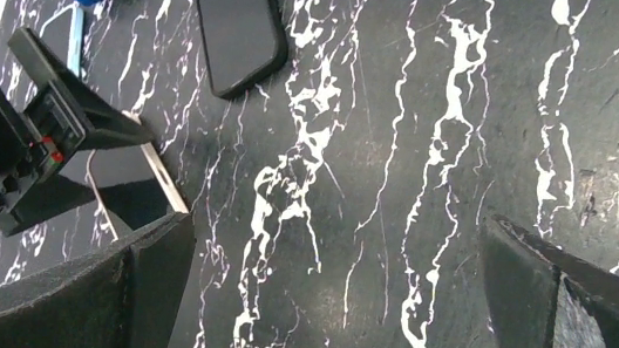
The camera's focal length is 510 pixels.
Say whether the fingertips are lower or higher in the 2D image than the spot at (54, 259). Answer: Higher
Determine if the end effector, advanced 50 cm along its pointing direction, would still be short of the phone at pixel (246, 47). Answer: No
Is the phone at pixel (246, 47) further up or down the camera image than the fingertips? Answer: Up
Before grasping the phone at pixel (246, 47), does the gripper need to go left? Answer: Yes
